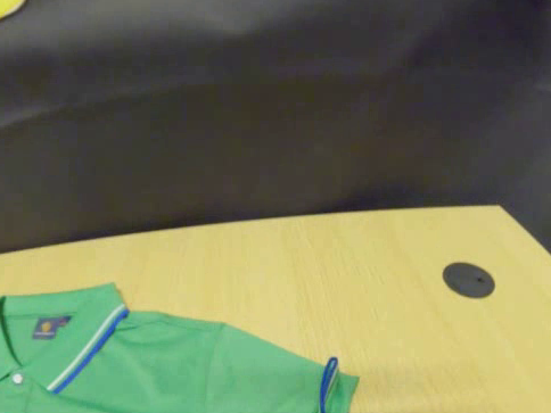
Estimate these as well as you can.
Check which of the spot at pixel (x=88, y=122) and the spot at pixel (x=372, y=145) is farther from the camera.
the spot at pixel (x=372, y=145)
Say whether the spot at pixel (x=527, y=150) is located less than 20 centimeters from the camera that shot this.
no
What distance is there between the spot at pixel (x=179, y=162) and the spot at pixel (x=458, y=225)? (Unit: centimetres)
34.0 centimeters
